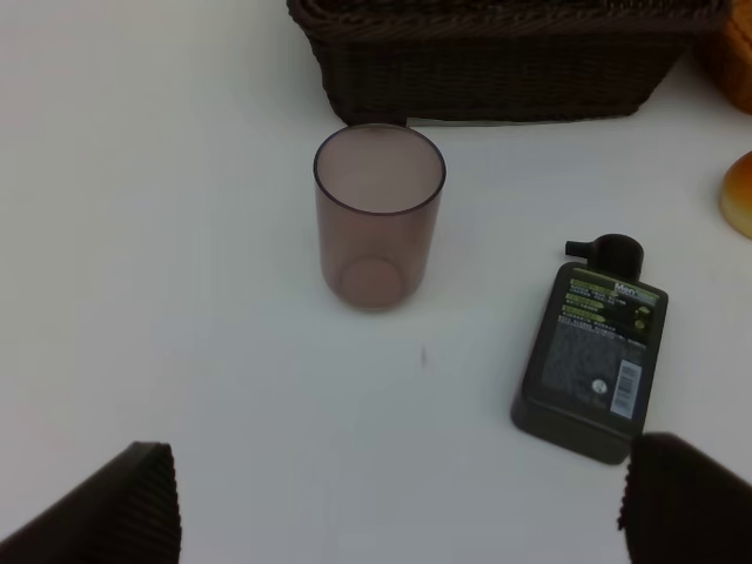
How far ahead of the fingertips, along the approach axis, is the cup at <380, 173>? 0.303 m.
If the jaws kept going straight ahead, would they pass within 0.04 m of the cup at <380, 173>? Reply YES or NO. YES.
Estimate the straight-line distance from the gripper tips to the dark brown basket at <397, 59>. 0.386 m.
